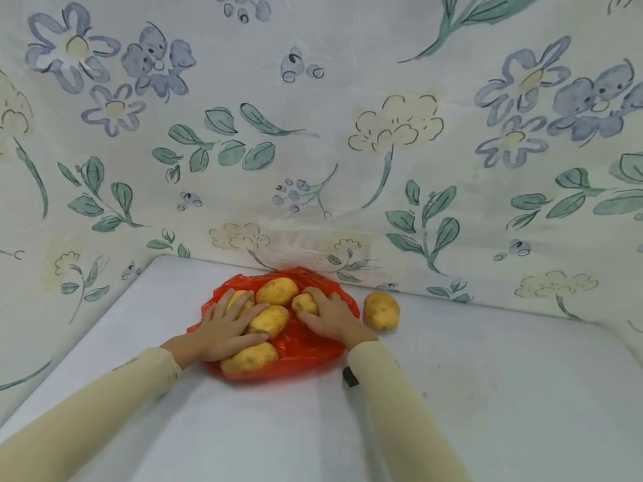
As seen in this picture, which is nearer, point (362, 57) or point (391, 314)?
point (362, 57)

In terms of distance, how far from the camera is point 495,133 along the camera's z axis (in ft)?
1.63

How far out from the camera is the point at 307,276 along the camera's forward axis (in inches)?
27.11

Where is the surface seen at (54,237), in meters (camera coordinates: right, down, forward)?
(-0.404, -0.006, 0.481)

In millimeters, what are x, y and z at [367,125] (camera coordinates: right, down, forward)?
(68, -193, 511)

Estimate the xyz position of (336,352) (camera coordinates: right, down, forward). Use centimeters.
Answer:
(2.6, 21.3, 58.5)

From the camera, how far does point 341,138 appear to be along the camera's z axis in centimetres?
52.5

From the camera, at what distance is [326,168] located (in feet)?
1.84

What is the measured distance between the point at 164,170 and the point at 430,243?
1.672ft

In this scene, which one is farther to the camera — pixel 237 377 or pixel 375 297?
pixel 375 297

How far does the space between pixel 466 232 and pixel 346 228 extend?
20.9cm

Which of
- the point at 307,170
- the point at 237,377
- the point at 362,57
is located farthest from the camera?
the point at 307,170

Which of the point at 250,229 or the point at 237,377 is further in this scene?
the point at 250,229

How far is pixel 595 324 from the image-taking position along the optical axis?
733mm

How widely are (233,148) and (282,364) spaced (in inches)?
15.84

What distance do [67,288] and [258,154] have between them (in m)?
0.40

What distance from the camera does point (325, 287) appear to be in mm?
697

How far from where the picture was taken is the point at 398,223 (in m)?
0.61

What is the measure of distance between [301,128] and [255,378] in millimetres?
450

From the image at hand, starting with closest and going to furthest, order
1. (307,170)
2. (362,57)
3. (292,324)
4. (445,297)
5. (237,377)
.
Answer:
(362,57)
(237,377)
(307,170)
(292,324)
(445,297)

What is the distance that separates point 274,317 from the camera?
1.928ft

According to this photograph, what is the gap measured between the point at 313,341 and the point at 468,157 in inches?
16.53

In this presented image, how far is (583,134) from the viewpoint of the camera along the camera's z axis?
486mm
